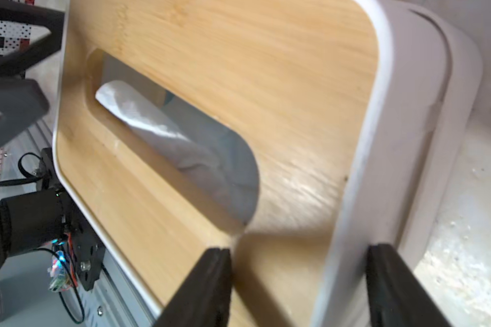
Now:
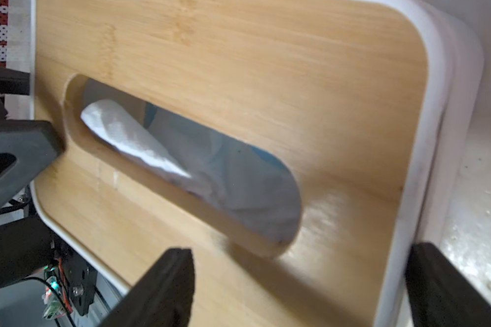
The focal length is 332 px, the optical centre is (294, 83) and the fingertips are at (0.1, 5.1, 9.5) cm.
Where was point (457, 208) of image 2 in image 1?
[471, 209]
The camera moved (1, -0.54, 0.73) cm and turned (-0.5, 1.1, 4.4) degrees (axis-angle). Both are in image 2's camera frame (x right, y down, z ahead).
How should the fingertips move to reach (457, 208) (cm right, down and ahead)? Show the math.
Same point in image 1: (471, 209)
Lens distortion: small
With the camera's turn undone = (471, 209) rotated by (0.5, -1.1, -4.4) degrees = (471, 191)
Parallax in y = 191 - 208 = -17 px
Pixels from centre = 191 - 83 = 108 px
Depth = (focal length * move down - pixels from centre * move ahead) / parallax = (332 * (-0.54) - 108 * 0.73) / (-17) = (-179.28 - 78.84) / (-17) = -258.12 / (-17) = 15.2 cm
Right of the camera: about 7.5 cm
Down from the camera: about 5.4 cm
From the fingertips = (right, down, depth) - fingertips = (7.5, 5.4, 15.2) - (0.1, 5.1, 9.5) = (7.4, 0.3, 5.7) cm
Between the fingers? no
